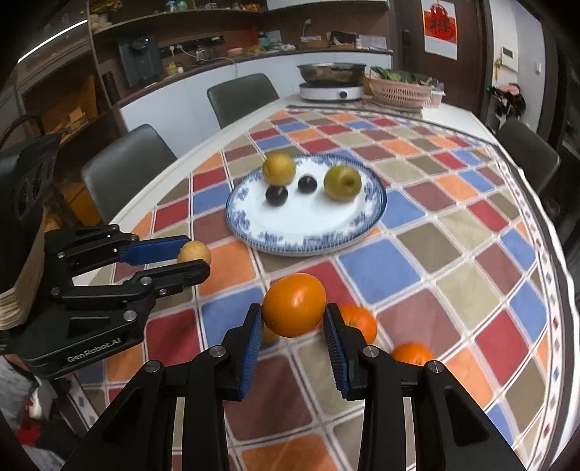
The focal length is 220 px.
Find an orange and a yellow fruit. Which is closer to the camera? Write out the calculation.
Orange: pixel (294, 305), depth ≈ 10.6 cm
Yellow fruit: pixel (278, 169), depth ≈ 30.1 cm
Comparison: 10.6 < 30.1
Answer: orange
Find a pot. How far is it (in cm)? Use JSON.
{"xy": [332, 74], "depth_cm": 56.8}
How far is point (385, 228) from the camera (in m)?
0.252
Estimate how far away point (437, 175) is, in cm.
31.8
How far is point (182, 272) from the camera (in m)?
0.127
